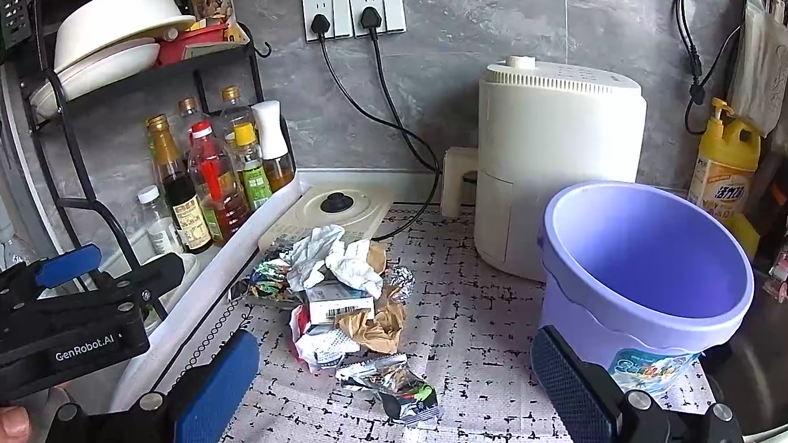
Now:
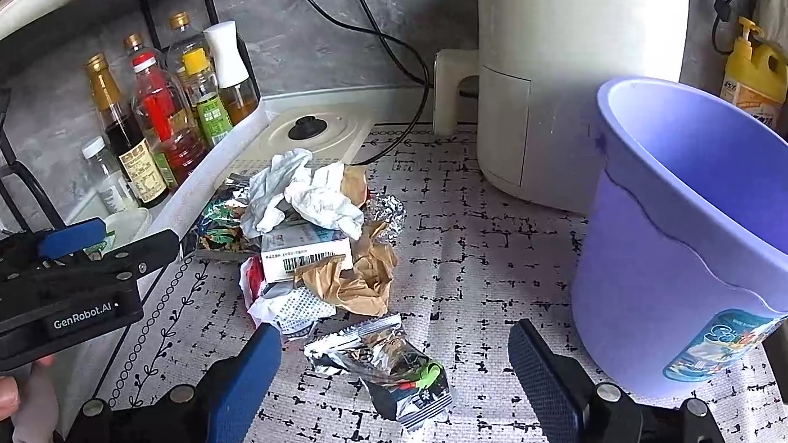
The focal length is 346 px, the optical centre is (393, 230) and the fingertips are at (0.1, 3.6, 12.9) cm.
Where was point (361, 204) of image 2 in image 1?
[381, 272]
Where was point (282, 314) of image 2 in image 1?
[320, 348]
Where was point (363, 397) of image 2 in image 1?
[376, 409]
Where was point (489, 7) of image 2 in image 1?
[485, 123]
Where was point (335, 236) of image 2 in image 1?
[362, 295]
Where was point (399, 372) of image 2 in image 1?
[404, 390]
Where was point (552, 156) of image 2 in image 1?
[530, 240]
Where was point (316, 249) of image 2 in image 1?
[348, 303]
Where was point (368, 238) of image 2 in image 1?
[385, 297]
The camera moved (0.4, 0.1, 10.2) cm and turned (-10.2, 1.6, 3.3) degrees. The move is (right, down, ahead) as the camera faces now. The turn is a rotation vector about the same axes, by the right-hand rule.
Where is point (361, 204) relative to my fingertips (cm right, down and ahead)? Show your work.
Same point in image 1: (381, 272)
Lens distortion: small
Corrected for the turn = (381, 272) rotated by (10.2, -1.6, -3.3) degrees = (372, 211)
Disparity in x = 372 - 361 = 11 px
Pixels from centre = 372 - 393 = -21 px
Depth = (focal length · move right - pixels from centre · move ahead) / disparity = (346 · 0.4 - (-21) · 10.2) / 11 = (138.4 - (-214.2)) / 11 = 352.6 / 11 = 32.1 cm
Right of the camera = (x - centre x) · depth / focal length = (361 - 393) · 32.1 / 346 = -3.0 cm
Down from the camera = (y - centre y) · depth / focal length = (204 - 230) · 32.1 / 346 = -2.4 cm
From the fingertips = (right, down, depth) - fingertips = (-3.0, -2.4, 32.1) - (0.1, 3.6, 12.9) = (-3.1, -6.0, 19.2) cm
If I closed now, would that point be between the fingertips? no
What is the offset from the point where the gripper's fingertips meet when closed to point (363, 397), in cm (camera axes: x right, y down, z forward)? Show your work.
Same point in image 1: (376, 409)
Lens distortion: too large to triangulate
Depth by eye ≈ 22.0 cm
Right of the camera ≈ -2.0 cm
Down from the camera ≈ 11.6 cm
From the fingertips = (right, down, depth) - fingertips = (-2.0, 11.6, 22.0) - (0.1, 3.6, 12.9) = (-2.1, 8.0, 9.1) cm
If I closed now, would that point be between the fingertips? no
